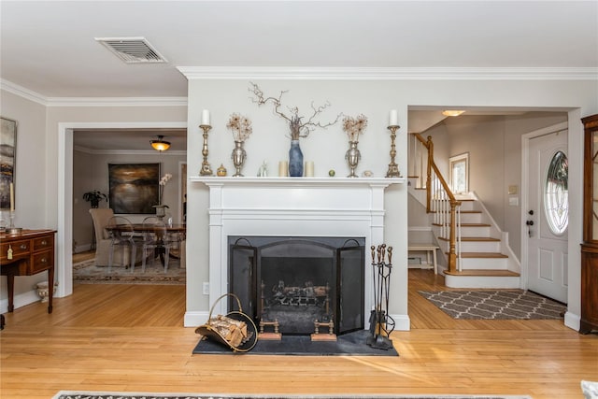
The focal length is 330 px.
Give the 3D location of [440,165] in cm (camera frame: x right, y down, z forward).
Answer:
(297, -71, 690)

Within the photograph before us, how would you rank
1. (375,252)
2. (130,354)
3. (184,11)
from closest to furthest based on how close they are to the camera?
(184,11), (130,354), (375,252)

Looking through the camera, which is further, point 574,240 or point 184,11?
point 574,240

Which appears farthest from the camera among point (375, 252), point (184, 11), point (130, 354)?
point (375, 252)

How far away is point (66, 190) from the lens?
13.7 feet

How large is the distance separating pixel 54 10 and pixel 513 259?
571cm

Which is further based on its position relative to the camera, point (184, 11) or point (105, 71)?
point (105, 71)

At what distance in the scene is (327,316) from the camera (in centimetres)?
289

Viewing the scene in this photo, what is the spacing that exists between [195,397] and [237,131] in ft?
7.13

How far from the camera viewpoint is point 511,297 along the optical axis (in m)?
4.13

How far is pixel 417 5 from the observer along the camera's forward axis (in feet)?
6.81

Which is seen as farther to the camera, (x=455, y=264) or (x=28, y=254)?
(x=455, y=264)

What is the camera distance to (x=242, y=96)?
10.3ft

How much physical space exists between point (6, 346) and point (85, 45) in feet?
8.31

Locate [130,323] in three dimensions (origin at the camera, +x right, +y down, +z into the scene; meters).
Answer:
(-1.65, 1.22, 3.22)

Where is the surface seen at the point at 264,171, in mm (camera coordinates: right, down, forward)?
(-318, -261, 3068)

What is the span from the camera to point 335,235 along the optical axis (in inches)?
118

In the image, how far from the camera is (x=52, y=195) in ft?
13.4

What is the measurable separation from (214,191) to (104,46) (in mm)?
1454

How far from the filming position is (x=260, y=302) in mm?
2883

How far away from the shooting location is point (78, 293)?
424 centimetres

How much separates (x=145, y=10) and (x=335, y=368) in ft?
9.09

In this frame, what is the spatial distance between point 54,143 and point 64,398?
3.23 metres
